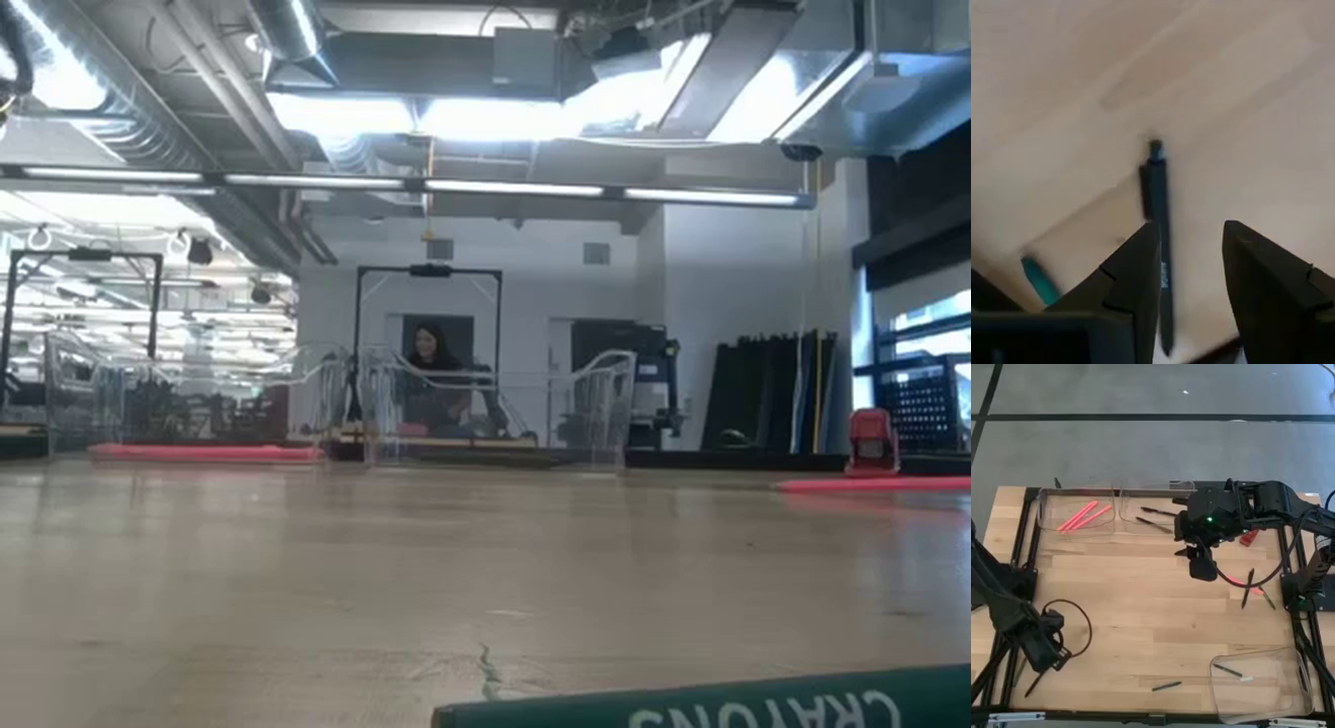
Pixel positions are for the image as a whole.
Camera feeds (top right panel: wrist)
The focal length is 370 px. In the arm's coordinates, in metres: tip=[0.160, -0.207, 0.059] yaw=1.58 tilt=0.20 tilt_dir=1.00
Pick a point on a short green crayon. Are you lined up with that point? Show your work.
Short green crayon: pixel (1039, 280)
Where the gripper would land: (1151, 152)
Offset right in the picture ≈ -0.061 m
Offset up in the picture ≈ -0.069 m
Picture right, in the arm's axes = (cos(yaw), sin(yaw)) = (cos(1.58), sin(1.58)) = (-0.009, 1.000)
Picture up, in the arm's axes = (-sin(yaw), cos(yaw)) = (-1.000, -0.009)
Move = offset right × picture right + offset up × picture up = -0.061 × (-0.009, 1.000) + (-0.069) × (-1.000, -0.009) = (0.070, -0.060) m
New position = tip + move = (0.160, -0.207) + (0.070, -0.060) = (0.230, -0.267) m
Distance to move = √(0.070² + (-0.060)²) = 0.092 m
Lined up (within 0.02 m)? 0.092 ≥ 0.02, so no
